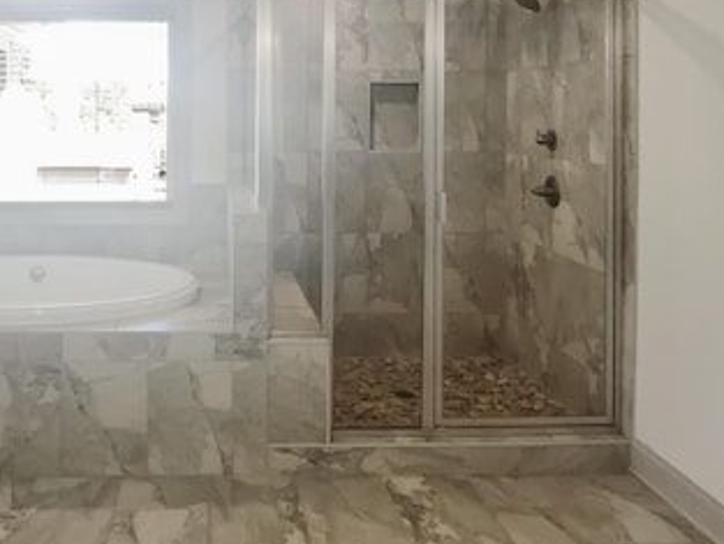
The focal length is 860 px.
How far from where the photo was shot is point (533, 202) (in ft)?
14.6

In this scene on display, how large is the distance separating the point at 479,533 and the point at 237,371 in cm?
104

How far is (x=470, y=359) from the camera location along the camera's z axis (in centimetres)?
452

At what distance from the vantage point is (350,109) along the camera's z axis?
4597 mm

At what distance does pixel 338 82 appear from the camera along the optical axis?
4.54 meters

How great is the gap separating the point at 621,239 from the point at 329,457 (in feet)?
4.84

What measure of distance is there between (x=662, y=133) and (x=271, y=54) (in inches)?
60.4

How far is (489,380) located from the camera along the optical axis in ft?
14.3

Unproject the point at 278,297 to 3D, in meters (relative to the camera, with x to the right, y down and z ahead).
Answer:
(-0.39, 0.12, 3.95)

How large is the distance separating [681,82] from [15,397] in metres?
2.70

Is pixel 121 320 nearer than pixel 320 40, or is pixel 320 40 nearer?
pixel 121 320

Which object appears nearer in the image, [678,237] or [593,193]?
[678,237]

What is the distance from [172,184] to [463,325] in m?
1.73

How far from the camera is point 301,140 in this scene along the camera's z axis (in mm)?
4509

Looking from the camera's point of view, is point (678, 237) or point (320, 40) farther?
point (320, 40)

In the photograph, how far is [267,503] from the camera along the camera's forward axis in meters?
3.09

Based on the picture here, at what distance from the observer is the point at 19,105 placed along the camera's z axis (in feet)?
15.2

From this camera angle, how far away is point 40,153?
466 centimetres

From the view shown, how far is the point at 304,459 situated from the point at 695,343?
57.3 inches

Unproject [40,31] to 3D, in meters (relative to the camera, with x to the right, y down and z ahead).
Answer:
(-1.80, -1.36, 4.60)

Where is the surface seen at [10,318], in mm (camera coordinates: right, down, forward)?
(-1372, 182, 3191)
